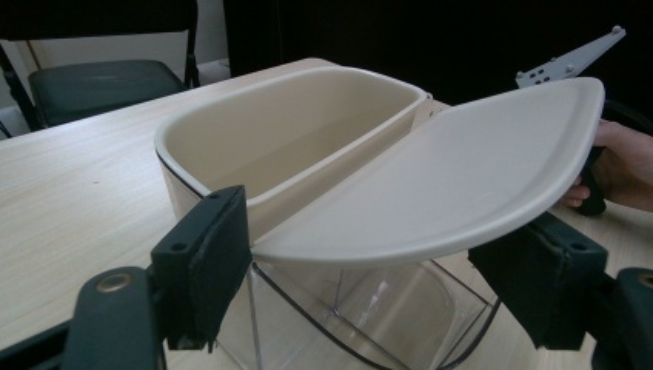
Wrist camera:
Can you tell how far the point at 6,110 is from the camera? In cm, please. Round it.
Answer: about 120 centimetres
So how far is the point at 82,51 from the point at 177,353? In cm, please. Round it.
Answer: about 153 centimetres
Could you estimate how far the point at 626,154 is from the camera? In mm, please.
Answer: about 279 millimetres
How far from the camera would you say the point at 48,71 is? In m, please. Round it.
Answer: about 1.02 metres
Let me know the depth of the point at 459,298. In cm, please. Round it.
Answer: about 26 centimetres
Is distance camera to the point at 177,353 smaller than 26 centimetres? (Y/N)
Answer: Y
